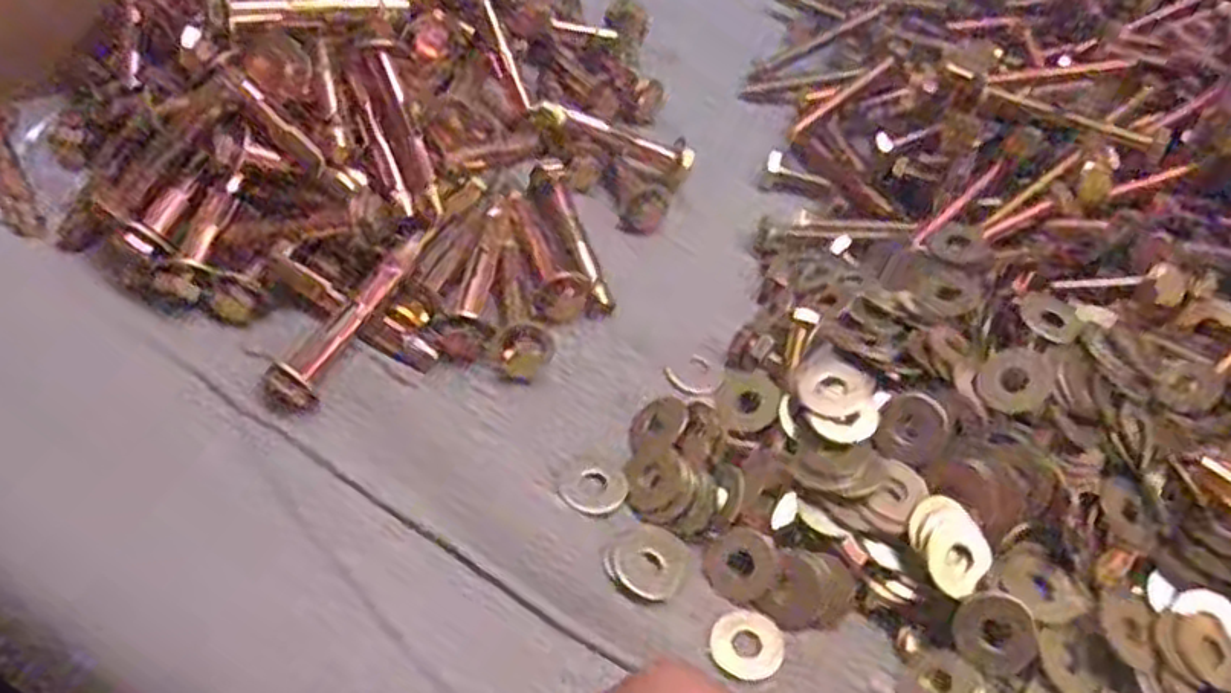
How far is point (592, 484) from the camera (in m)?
0.292
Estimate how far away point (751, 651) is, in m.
0.266
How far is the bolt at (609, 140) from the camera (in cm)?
37.0
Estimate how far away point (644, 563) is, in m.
0.278
